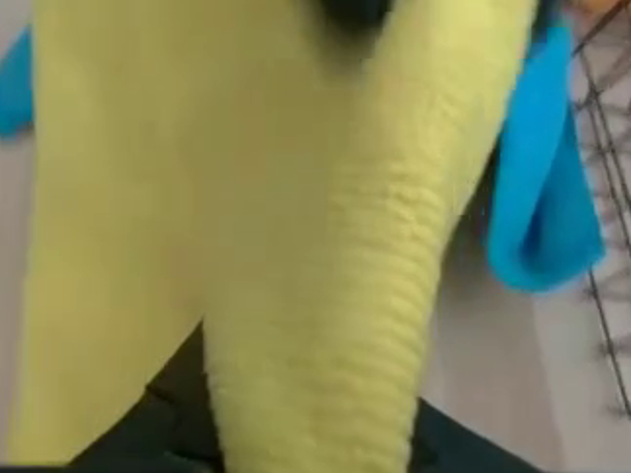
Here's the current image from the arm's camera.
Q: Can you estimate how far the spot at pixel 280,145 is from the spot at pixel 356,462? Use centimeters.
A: 3.9cm.
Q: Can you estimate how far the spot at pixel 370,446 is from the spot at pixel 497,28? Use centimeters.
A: 5.2cm.
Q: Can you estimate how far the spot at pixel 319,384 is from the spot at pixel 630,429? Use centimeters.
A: 25.5cm.
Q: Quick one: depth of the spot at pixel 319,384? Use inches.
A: 2.6in.
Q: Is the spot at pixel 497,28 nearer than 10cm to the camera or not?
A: Yes.
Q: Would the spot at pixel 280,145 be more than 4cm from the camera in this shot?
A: Yes.
